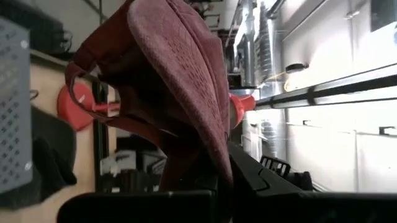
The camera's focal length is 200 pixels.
Prompt: closest to cam between the held hat near <180, 81> and the surface at <366, 156>? Reply in plain English.
Response: Looking at the held hat near <180, 81> and the surface at <366, 156>, what sits nearer the lens is the held hat near <180, 81>.

Prompt: closest to cam between the surface at <316, 18> and the surface at <274, 78>? Reply in plain English.
Response: Looking at the surface at <316, 18> and the surface at <274, 78>, what sits nearer the lens is the surface at <316, 18>.

Prompt: closest to cam between the surface at <324, 34> and the surface at <38, 36>? Reply in plain English.
Response: Looking at the surface at <324, 34> and the surface at <38, 36>, what sits nearer the lens is the surface at <38, 36>.

